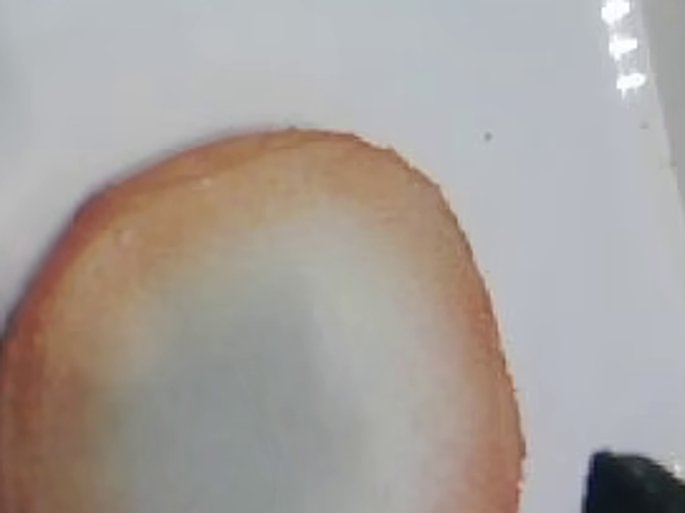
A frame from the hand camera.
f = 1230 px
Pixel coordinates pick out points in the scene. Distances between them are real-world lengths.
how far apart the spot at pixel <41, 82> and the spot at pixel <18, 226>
About 2.2 cm.
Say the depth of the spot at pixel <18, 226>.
About 18.2 cm.
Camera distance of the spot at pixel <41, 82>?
About 18.3 cm.
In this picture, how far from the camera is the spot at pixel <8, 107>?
About 18.0 cm.
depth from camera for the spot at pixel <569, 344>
About 24.9 cm.
